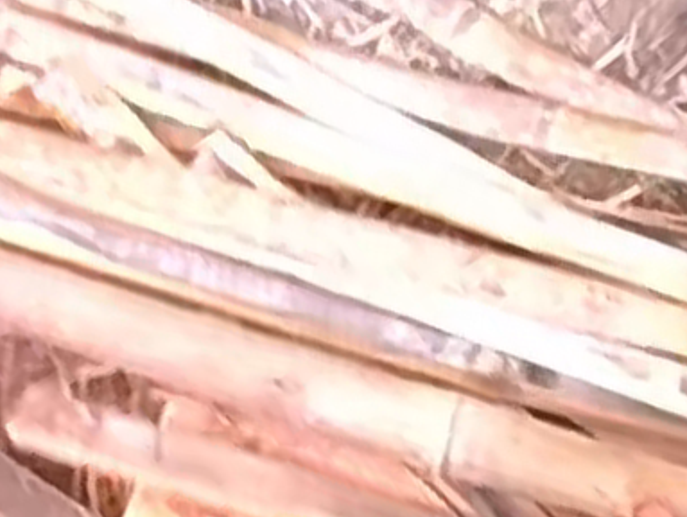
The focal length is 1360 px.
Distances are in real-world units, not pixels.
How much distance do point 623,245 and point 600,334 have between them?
0.156 feet

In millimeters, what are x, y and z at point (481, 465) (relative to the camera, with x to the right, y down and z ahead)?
(64, 96, 626)

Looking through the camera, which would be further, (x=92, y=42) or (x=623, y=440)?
(x=92, y=42)

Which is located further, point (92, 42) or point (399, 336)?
point (92, 42)

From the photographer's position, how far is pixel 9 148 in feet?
2.354

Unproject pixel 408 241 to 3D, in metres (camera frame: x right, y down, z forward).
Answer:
(0.032, -0.008, 0.678)

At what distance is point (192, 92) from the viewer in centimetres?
74.2

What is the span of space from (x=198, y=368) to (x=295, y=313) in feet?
0.190

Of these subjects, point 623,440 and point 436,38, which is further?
point 436,38

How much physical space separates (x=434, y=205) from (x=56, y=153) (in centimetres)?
19.2

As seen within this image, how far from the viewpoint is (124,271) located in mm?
708

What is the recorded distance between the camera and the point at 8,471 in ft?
2.289

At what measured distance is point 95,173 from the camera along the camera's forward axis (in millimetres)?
715

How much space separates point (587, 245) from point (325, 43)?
19.2 cm

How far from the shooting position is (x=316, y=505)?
0.667 meters

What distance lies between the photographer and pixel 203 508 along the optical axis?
26.84 inches

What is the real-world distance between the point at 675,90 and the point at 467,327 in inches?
6.95

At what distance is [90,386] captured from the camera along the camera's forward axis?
0.714 metres

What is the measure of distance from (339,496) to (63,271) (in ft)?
0.584

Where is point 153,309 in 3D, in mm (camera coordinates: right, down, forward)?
(-93, 26, 692)

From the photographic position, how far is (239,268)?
0.698m
